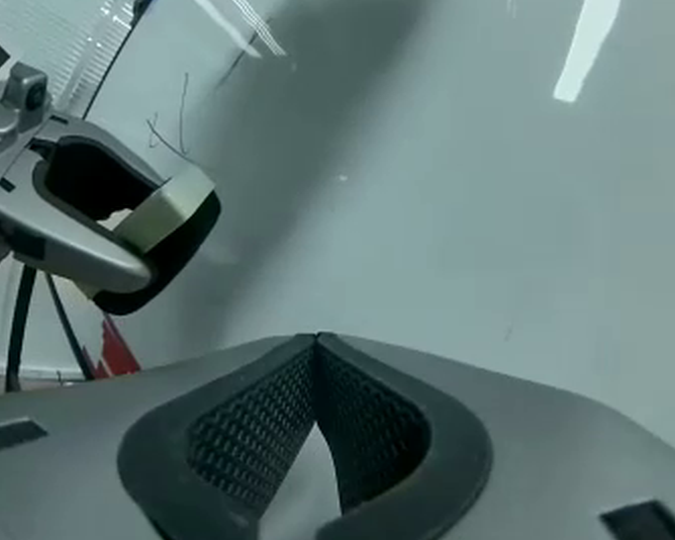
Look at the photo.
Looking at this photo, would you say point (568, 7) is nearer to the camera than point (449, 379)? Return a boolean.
False
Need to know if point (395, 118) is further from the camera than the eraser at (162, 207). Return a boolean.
True
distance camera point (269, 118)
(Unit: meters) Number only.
0.277
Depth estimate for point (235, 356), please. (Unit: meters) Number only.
0.094
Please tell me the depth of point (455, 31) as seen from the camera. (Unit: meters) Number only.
0.179
